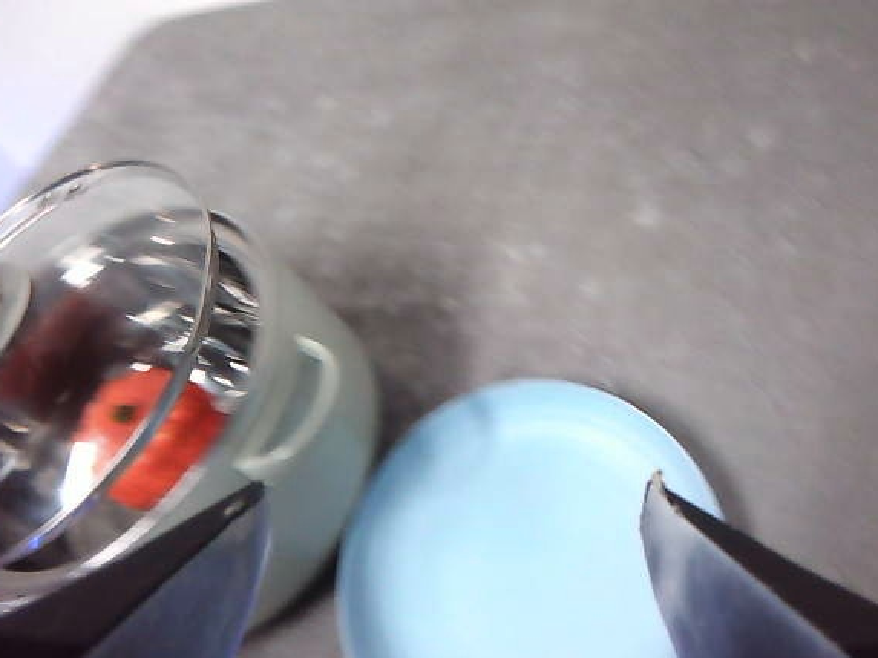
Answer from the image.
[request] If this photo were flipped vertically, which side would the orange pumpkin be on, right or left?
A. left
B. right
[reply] A. left
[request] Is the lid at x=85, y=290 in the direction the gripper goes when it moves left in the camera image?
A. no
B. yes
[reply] B. yes
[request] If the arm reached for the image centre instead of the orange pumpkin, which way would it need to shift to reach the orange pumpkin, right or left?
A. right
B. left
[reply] B. left
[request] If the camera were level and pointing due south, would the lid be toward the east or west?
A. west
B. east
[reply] B. east
